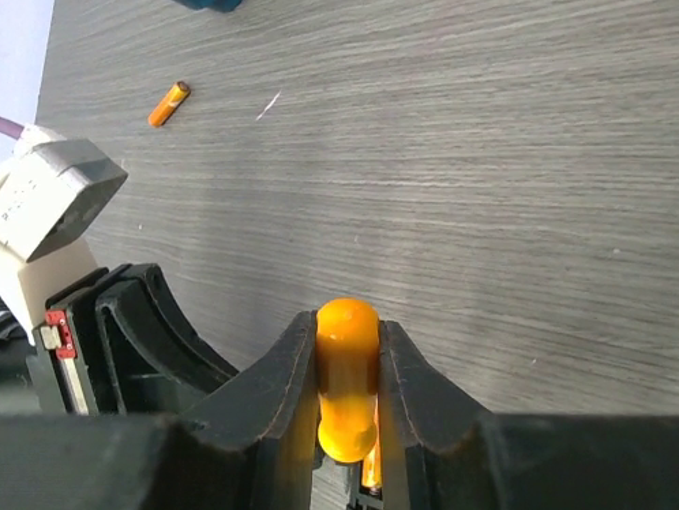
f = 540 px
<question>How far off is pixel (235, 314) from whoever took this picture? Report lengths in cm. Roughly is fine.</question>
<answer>32 cm.</answer>
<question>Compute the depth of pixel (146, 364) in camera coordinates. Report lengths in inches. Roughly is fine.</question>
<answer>9 in.</answer>
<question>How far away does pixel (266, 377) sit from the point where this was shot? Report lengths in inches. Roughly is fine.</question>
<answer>4 in.</answer>
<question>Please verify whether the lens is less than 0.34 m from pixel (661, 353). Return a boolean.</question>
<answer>True</answer>
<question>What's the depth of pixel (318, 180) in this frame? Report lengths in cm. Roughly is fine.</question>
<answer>28 cm.</answer>
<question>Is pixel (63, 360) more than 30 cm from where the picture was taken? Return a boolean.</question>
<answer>False</answer>
